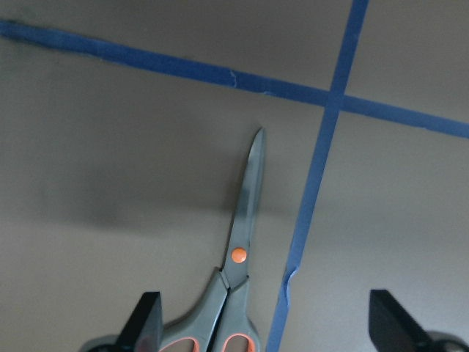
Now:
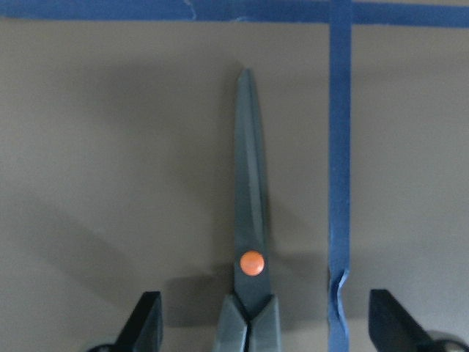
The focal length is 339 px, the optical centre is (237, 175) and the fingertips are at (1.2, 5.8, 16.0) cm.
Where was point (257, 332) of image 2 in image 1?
[233, 297]
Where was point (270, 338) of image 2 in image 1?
[240, 302]
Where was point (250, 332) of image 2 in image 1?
[228, 296]
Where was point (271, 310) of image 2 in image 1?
[244, 285]
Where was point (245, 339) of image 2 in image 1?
[224, 301]
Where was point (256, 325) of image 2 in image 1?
[232, 292]
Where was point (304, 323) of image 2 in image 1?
[263, 296]
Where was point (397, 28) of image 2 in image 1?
[369, 118]
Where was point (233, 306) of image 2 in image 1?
[220, 280]
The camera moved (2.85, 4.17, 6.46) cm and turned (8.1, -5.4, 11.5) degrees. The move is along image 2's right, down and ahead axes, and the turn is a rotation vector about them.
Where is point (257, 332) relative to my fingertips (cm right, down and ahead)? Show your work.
Same point in image 1: (233, 297)
Lens distortion: small
With the camera's turn undone = (233, 297) rotated by (-8.1, 5.4, -11.5) degrees = (297, 350)
Parallax in x = 297 - 257 = 40 px
Pixels from centre = 297 - 237 = 60 px
Depth = (focal length * move right - pixels from centre * move ahead) / parallax = (339 * 2.85 - 60 * 6.46) / 40 = (966.15 - 387.6) / 40 = 578.55 / 40 = 14.5 cm
Right of the camera = (x - centre x) * depth / focal length = (257 - 237) * 14.5 / 339 = 0.9 cm
Down from the camera = (y - centre y) * depth / focal length = (332 - 175) * 14.5 / 339 = 6.7 cm
From the fingertips = (right, down, depth) - fingertips = (0.9, 6.7, 14.5) - (1.2, 5.8, 16.0) = (-0.3, 0.9, -1.5) cm
Between the fingers? yes
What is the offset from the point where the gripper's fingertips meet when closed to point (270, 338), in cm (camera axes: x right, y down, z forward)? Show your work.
Same point in image 1: (240, 302)
Lens distortion: small
With the camera's turn undone = (240, 302) rotated by (-8.1, 5.4, -11.5) degrees = (306, 354)
Parallax in x = 306 - 270 = 36 px
Pixels from centre = 306 - 237 = 69 px
Depth = (focal length * move right - pixels from centre * move ahead) / parallax = (339 * 2.85 - 69 * 6.46) / 36 = (966.15 - 445.74) / 36 = 520.41 / 36 = 14.5 cm
Right of the camera = (x - centre x) * depth / focal length = (270 - 237) * 14.5 / 339 = 1.4 cm
Down from the camera = (y - centre y) * depth / focal length = (338 - 175) * 14.5 / 339 = 7.0 cm
From the fingertips = (right, down, depth) - fingertips = (1.4, 7.0, 14.5) - (1.2, 5.8, 16.0) = (0.2, 1.2, -1.5) cm
Between the fingers? yes
